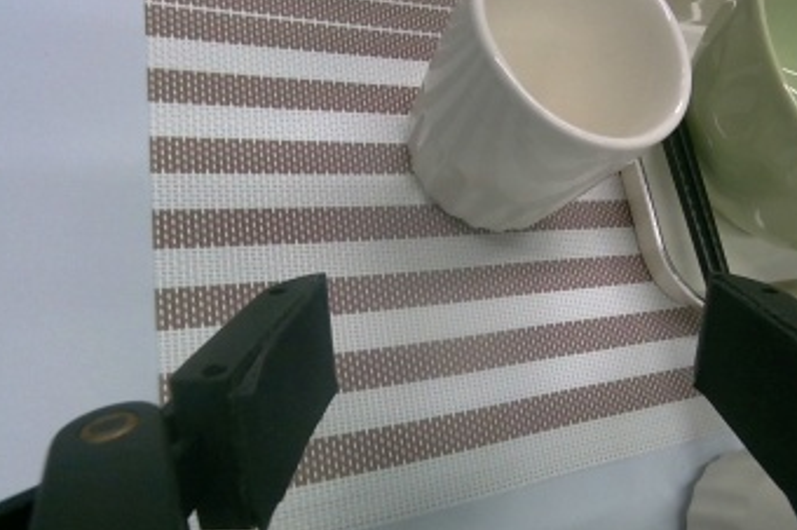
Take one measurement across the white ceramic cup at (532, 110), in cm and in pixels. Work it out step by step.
Real size ≈ 7.6 cm
Opposite edges: (413, 110), (685, 110)
Apparent size = 685 - 413 = 272 px
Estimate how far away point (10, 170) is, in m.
0.13
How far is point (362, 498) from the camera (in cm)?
14.0
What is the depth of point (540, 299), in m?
0.18
